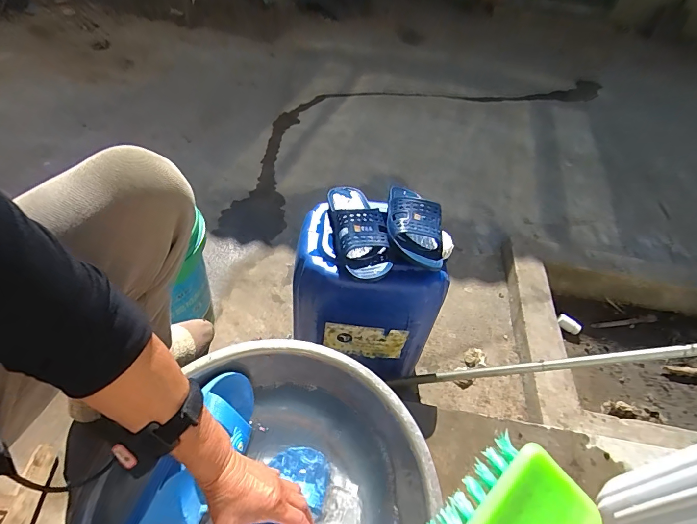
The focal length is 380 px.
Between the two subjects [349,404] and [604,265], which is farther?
[604,265]

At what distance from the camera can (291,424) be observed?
23.42 inches

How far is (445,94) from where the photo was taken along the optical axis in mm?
2291

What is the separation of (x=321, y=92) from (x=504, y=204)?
1.18 m

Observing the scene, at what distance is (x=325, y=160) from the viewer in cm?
171.2

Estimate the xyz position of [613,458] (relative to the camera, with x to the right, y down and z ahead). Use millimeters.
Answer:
(448, 330, 642)

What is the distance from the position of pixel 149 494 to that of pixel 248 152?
1.49 metres

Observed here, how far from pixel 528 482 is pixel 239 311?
103.8 centimetres

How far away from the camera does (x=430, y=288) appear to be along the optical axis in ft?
2.27

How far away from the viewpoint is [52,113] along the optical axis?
70.39 inches

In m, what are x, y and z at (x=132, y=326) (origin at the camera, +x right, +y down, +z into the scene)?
(-0.183, 0.054, 0.317)

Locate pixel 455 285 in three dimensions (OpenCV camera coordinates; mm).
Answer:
(346, 75, 1224)

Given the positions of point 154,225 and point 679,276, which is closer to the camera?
point 154,225

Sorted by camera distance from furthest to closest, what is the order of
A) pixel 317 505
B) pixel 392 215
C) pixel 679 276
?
pixel 679 276
pixel 392 215
pixel 317 505

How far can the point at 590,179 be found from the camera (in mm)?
1654

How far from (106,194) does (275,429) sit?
418 mm

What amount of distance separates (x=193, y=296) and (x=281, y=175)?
826 mm

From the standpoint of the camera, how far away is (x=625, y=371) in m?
1.15

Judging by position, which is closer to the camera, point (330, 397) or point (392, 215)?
point (330, 397)

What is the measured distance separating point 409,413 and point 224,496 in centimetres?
25.4

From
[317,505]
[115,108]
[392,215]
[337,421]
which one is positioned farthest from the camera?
[115,108]

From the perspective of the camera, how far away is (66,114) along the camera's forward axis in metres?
1.75

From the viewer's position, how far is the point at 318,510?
497 mm
